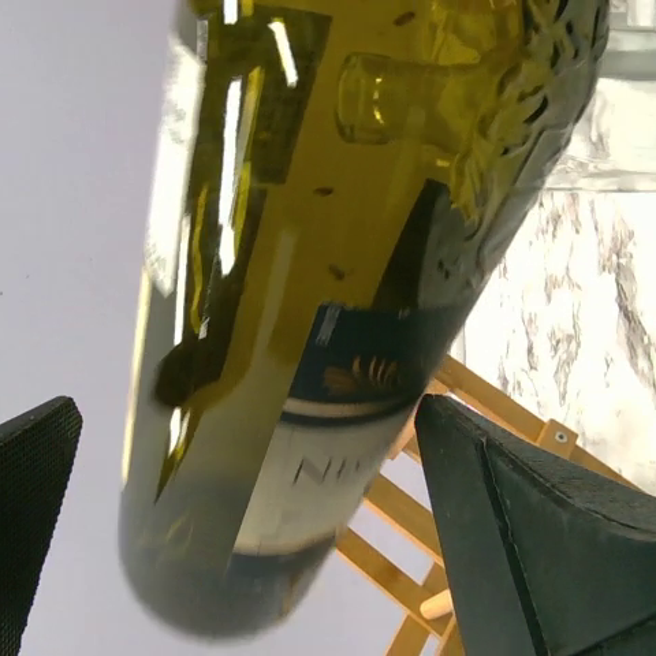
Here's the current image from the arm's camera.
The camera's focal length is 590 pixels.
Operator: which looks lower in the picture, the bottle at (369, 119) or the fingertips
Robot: the fingertips
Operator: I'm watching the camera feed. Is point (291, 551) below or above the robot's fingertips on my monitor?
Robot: below
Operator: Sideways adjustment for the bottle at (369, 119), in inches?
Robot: right: 0.8
